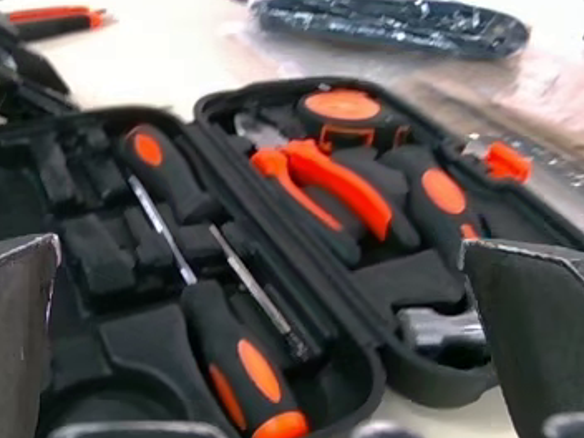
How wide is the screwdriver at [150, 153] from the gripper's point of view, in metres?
Something like 0.026 metres.
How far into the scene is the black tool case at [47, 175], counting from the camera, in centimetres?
The depth is 33.9 centimetres.
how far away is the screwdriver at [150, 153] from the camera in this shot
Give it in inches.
13.9 inches, roughly.
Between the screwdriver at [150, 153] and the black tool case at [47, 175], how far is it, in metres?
It's about 0.055 metres.
